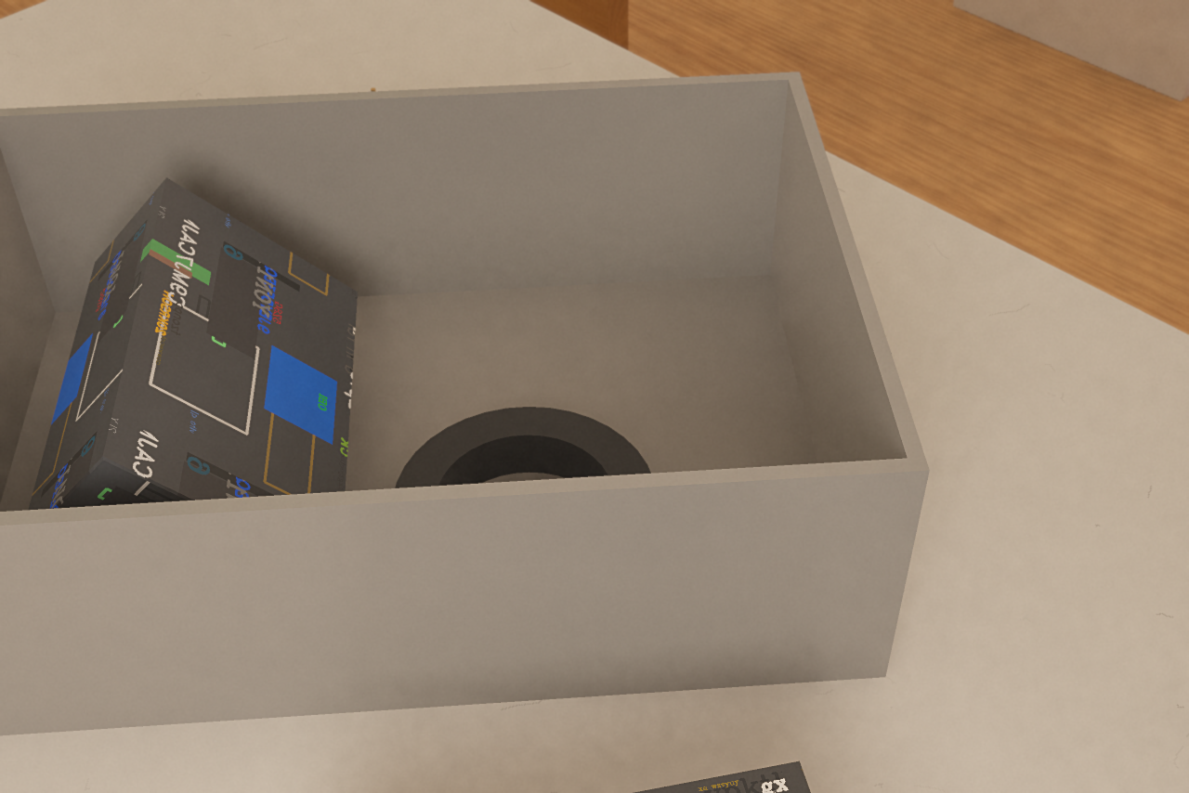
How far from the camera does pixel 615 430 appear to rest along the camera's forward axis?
698 mm

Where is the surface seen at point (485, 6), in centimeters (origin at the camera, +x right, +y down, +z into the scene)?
(-7.2, -25.8, 99.2)

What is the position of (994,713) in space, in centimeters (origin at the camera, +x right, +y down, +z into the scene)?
(15.7, 12.4, 58.7)

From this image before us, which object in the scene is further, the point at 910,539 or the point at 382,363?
the point at 382,363

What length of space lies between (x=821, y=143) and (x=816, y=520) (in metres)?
0.20

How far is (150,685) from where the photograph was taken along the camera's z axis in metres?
0.57

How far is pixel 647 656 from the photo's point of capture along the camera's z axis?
1.899 feet

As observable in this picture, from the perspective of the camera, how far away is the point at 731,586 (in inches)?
21.76

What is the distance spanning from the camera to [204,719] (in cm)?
58.5

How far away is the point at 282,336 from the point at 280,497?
0.487ft

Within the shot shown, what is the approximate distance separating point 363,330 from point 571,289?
109 mm

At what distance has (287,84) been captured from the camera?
3.033ft

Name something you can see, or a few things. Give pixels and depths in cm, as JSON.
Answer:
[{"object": "box", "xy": [201, 368], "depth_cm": 59.4}]

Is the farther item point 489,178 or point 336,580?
point 489,178

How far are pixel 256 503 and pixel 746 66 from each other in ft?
6.88

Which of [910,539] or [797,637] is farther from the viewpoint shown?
[797,637]

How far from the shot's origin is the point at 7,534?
1.657 feet

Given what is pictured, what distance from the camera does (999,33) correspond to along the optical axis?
2559 millimetres
